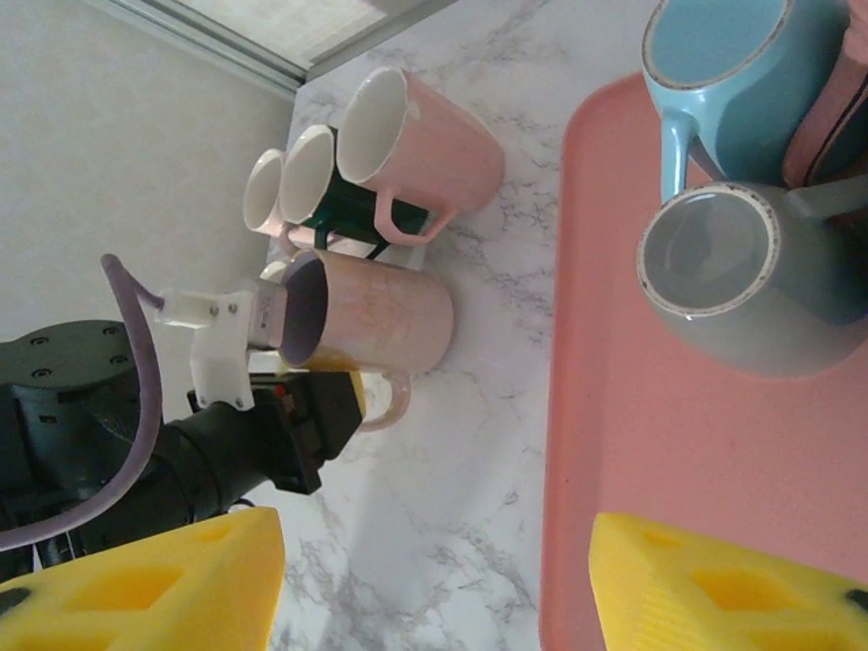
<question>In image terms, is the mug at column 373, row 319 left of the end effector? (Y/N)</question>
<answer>Y.</answer>
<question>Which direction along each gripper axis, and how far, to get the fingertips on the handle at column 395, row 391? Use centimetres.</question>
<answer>Left by 3.5 centimetres, down by 15.3 centimetres, forward by 30.2 centimetres.</answer>
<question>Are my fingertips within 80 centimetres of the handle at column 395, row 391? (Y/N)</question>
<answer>Y.</answer>
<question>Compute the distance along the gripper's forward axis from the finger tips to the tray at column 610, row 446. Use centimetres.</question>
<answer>Approx. 19.5 centimetres.</answer>
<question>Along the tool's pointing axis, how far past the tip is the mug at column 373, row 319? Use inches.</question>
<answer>Approx. 10.6 inches.</answer>
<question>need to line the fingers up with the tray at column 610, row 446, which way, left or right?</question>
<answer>Right.</answer>
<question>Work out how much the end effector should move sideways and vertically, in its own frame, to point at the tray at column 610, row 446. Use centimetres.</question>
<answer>Right by 10.5 centimetres, down by 12.7 centimetres.</answer>
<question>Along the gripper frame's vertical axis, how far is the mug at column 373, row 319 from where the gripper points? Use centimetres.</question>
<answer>Down by 7.6 centimetres.</answer>
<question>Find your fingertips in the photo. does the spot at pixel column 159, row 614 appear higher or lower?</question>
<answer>Lower.</answer>
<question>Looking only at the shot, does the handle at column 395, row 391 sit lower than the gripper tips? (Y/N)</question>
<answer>N.</answer>
